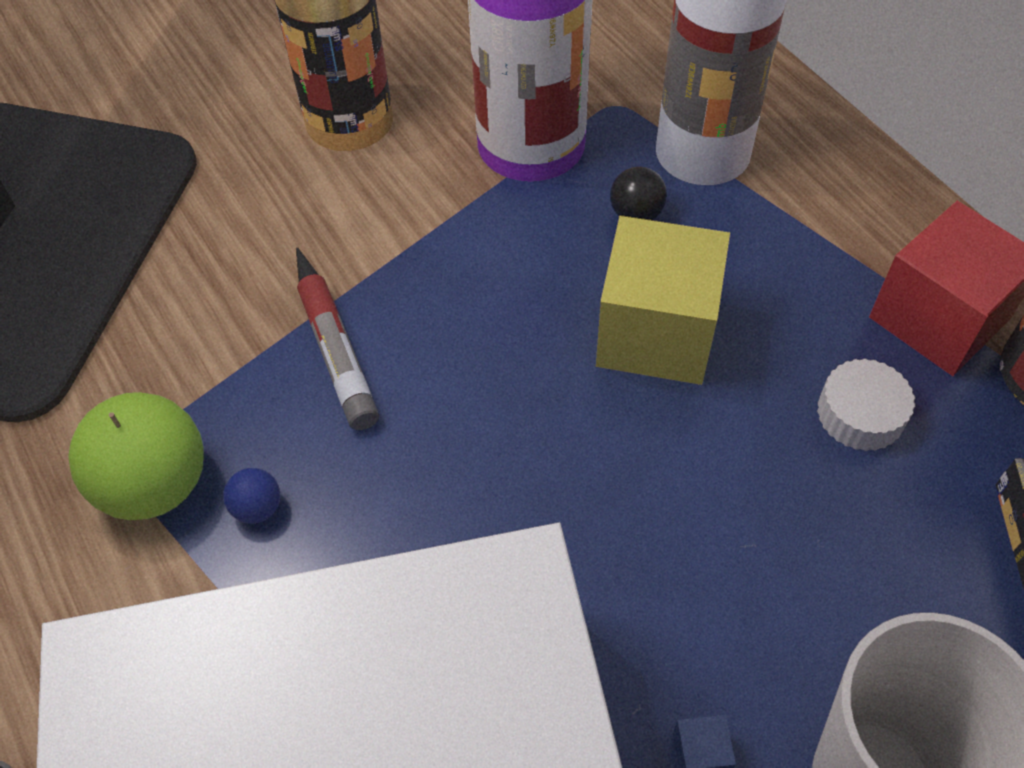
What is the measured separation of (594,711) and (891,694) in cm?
14.0

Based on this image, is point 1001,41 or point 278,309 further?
point 1001,41

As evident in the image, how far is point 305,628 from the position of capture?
16.75 inches

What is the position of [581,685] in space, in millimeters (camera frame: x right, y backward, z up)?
(26, -411, -115)

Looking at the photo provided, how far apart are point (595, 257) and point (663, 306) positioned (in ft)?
0.343

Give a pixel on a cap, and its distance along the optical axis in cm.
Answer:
[865,404], 55.8 cm

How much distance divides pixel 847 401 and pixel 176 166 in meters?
0.426

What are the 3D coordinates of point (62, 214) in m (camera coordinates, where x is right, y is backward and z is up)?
(-0.273, -0.655, 0.103)

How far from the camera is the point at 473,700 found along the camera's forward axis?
0.408m

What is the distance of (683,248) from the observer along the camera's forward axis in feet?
1.854

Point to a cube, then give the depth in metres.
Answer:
[952,287], 0.551 metres

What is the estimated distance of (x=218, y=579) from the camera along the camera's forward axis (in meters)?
0.532

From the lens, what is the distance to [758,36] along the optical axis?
1.896ft

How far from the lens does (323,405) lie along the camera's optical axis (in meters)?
0.586

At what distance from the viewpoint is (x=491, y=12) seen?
1.892 ft

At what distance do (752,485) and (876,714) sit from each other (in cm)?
12.8

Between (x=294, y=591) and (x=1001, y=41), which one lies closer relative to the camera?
(x=294, y=591)

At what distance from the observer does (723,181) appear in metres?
0.669

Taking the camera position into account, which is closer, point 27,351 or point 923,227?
point 27,351
